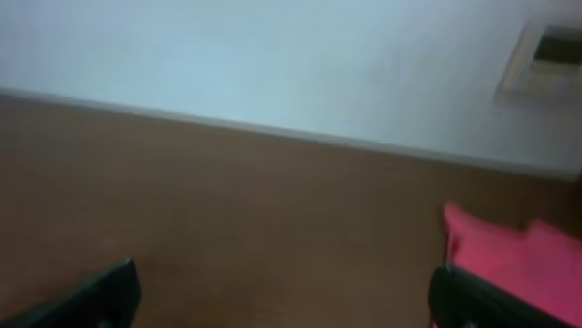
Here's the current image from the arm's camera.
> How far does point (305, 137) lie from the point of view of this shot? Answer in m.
roughly 0.636 m
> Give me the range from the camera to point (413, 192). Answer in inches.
roughly 19.7 in
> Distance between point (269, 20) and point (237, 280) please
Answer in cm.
roughly 43.1 cm
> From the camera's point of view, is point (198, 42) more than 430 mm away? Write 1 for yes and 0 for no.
1
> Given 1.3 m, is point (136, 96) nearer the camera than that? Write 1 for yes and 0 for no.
1
